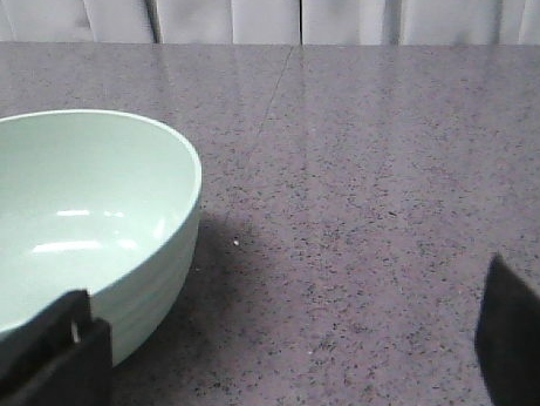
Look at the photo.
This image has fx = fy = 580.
The bowl at (36, 217) or point (503, 319): which one is nearer the camera? Tell me briefly.
Pretty sure it's point (503, 319).
Which is more close to camera, point (8, 82) or point (400, 397)? Tell me briefly.
That would be point (400, 397).
Along the viewing direction, how far away is point (165, 351)? Tell me briefly.
Around 13.1 inches.
